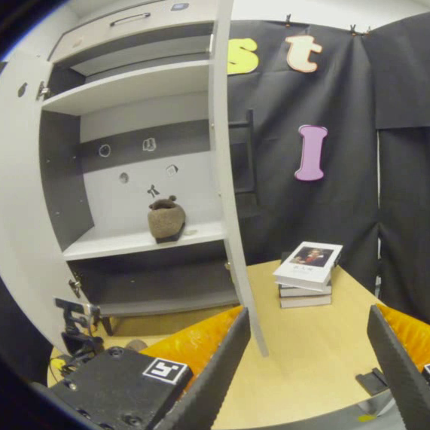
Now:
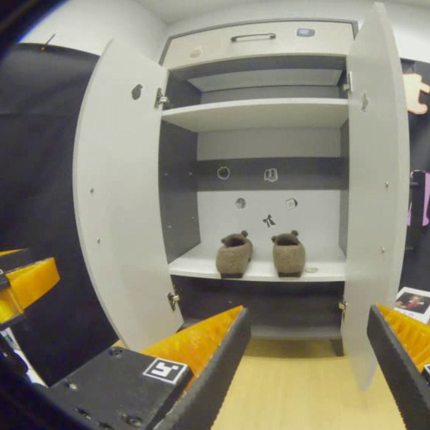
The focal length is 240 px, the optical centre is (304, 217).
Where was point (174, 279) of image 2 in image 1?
[70, 264]
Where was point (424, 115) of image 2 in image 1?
[313, 73]
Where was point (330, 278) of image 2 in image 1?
[209, 238]
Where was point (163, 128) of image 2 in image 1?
[43, 117]
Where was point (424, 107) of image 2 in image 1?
[313, 65]
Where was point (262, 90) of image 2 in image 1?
[140, 63]
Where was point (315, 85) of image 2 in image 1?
[189, 53]
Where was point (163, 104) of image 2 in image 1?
[44, 95]
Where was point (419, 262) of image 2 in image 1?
[313, 215]
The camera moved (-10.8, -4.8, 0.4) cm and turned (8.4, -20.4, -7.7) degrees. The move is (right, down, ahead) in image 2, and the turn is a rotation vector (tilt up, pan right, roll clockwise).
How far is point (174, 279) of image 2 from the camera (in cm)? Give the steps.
In image 1: (70, 264)
Lens distortion: too large to triangulate
Estimated depth ≈ 57.8 cm
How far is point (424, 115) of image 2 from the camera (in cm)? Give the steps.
In image 1: (313, 73)
Lens distortion: too large to triangulate
Estimated depth ≈ 103.0 cm
